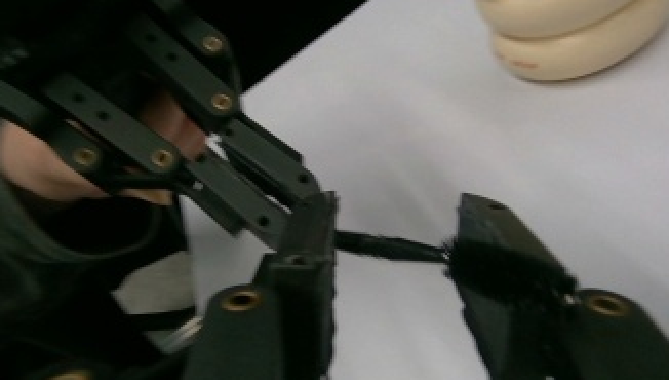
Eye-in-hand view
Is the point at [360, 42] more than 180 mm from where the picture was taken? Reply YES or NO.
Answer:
YES.
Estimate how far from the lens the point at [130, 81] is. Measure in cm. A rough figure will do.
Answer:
18 cm.
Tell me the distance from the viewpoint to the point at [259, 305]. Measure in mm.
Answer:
70 mm.
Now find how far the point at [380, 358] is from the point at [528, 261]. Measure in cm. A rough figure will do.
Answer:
16 cm.
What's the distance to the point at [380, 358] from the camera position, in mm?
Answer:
217 mm.
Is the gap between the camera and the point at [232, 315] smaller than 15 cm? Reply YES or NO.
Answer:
YES.
